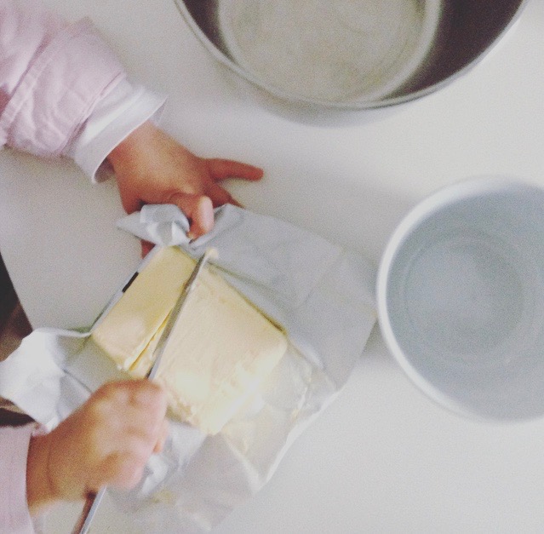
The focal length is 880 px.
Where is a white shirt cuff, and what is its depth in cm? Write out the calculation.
Location: (112, 127)
Opposite edges: (78, 164), (146, 89)
Size in the image = sqrt((146 - 78)**2 + (164 - 89)**2) = 101 px
Real size ~ 6.4 cm
Depth = focal length * real size / size in the image = 880 * 6.4 / 101 = 55.8 cm
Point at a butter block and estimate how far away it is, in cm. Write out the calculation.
Location: (195, 342)
Opposite edges: (127, 291), (256, 388)
Size in the image = sqrt((256 - 127)**2 + (388 - 291)**2) = 161 px
Real size ~ 9.9 cm
Depth = focal length * real size / size in the image = 880 * 9.9 / 161 = 54.1 cm
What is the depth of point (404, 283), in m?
0.58
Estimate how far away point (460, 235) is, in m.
0.58
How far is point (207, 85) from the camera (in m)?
0.58
